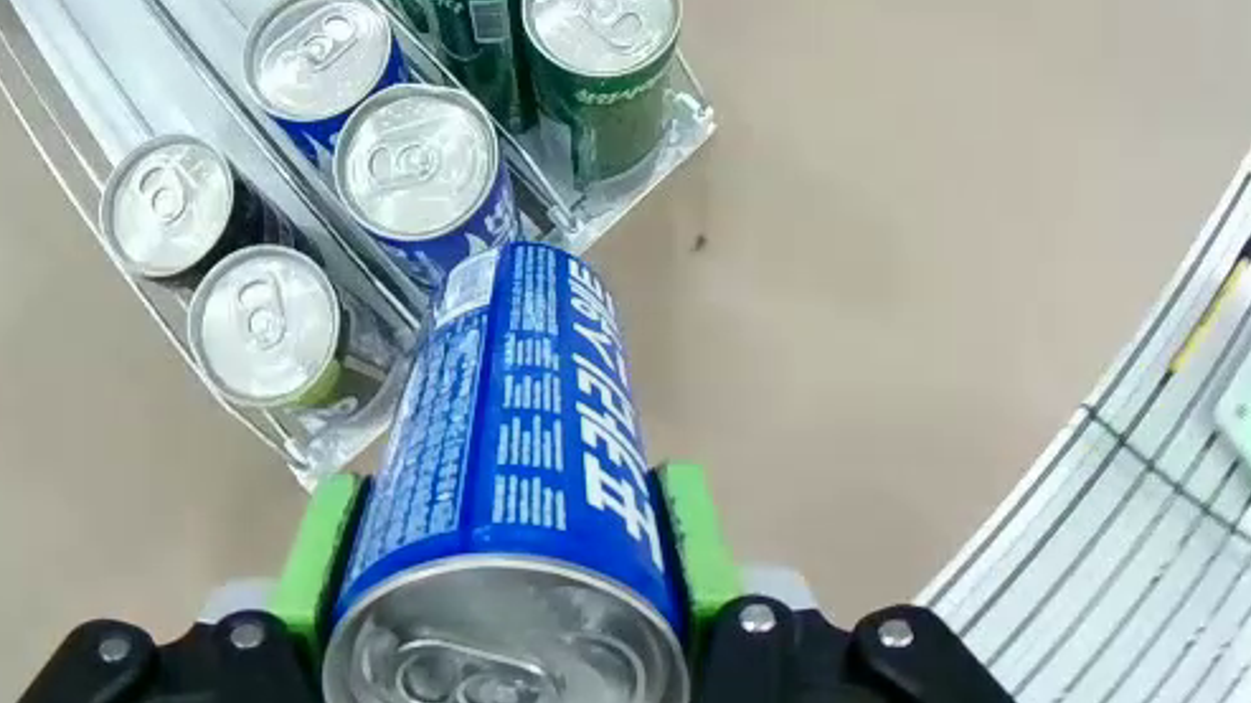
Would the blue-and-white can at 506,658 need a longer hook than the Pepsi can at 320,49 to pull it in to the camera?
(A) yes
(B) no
B
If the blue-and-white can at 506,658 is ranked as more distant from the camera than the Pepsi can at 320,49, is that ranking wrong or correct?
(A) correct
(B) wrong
B
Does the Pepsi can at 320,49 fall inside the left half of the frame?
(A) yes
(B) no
A
